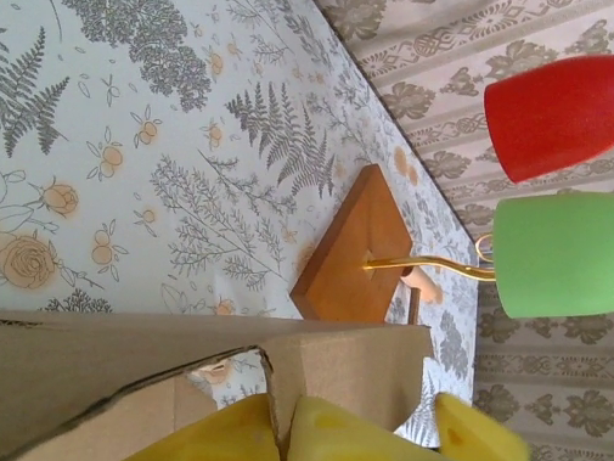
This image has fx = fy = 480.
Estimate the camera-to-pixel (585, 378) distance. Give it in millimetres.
740 mm

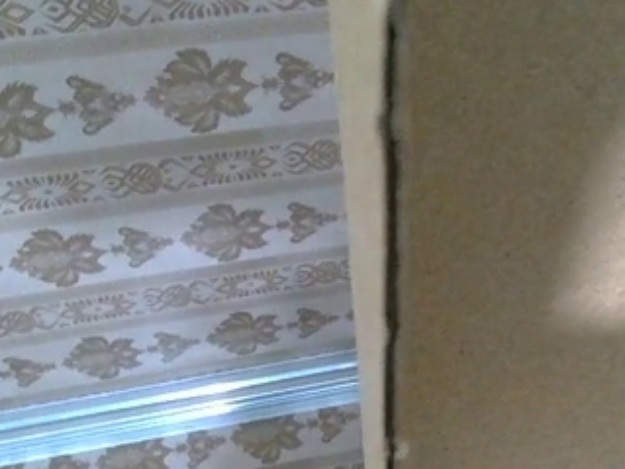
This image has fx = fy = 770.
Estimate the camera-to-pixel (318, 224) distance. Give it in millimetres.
652 mm

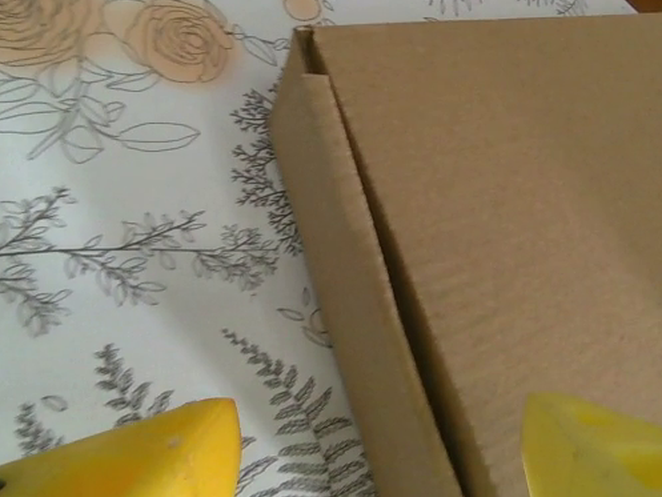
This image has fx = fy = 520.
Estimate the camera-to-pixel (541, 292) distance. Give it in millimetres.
127 mm

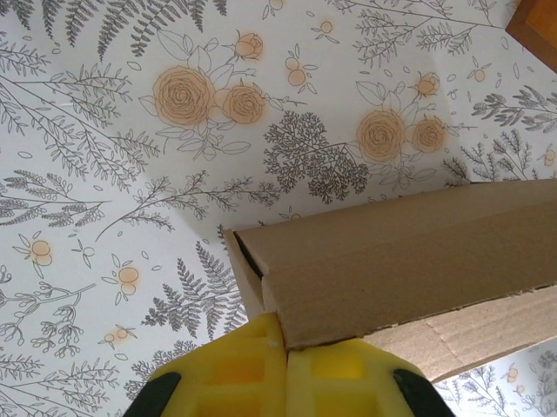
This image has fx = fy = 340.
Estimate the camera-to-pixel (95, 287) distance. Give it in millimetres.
232 mm

